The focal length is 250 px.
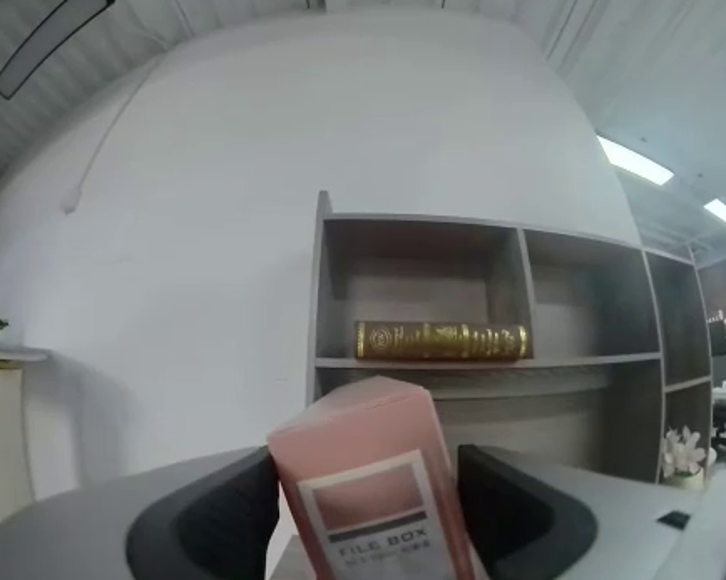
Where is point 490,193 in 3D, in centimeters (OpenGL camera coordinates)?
(29.5, 23.4, -54.6)

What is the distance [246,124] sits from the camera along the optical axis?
2.172 ft

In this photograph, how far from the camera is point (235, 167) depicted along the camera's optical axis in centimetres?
60.5

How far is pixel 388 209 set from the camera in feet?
1.76

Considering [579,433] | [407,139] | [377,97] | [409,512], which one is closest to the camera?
[409,512]

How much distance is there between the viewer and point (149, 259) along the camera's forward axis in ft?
1.77

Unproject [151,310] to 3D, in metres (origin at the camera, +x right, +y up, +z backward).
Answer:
(-0.499, -0.032, -0.496)

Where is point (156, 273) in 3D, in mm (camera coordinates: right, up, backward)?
(-503, 56, -525)

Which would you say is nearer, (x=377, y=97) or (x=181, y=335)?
(x=181, y=335)

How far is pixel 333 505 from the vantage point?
57 mm

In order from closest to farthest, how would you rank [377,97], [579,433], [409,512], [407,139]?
1. [409,512]
2. [579,433]
3. [407,139]
4. [377,97]

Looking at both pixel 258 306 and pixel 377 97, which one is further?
pixel 377 97

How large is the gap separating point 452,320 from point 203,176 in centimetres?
72.0

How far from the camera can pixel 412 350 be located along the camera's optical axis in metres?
0.28

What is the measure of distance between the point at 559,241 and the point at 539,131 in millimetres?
511

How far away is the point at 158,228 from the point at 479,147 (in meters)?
0.86

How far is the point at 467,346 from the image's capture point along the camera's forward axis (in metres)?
0.28

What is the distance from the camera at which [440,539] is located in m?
0.05

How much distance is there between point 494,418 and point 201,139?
1050 mm

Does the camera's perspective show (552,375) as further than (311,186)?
No

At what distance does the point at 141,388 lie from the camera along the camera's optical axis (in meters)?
0.44

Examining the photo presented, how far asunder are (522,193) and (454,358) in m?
0.50

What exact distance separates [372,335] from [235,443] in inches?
14.62
